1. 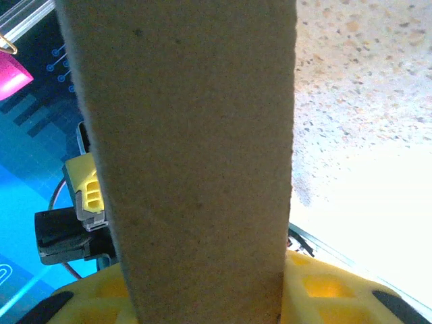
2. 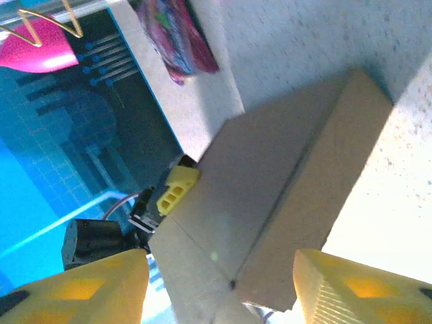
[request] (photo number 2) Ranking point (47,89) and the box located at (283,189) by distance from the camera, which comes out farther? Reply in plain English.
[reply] In terms of distance to the camera, between point (47,89) and the box located at (283,189) the larger belongs to point (47,89).
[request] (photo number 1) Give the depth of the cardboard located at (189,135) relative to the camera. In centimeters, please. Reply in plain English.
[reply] The cardboard located at (189,135) is at a depth of 5 centimetres.
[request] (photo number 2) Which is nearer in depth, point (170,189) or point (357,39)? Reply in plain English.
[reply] Of point (357,39) and point (170,189), the one nearer the lens is point (357,39).
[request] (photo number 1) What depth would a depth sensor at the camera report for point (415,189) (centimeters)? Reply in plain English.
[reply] From the lens, point (415,189) is about 13 centimetres away.
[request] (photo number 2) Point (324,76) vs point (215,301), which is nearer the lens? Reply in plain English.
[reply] Comparing point (324,76) with point (215,301), the nearer to the camera is point (215,301).
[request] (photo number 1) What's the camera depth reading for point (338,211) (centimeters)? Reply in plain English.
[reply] Point (338,211) sits 24 centimetres from the camera.
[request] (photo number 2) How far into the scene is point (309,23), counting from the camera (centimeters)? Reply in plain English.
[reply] The camera depth at point (309,23) is 19 centimetres.
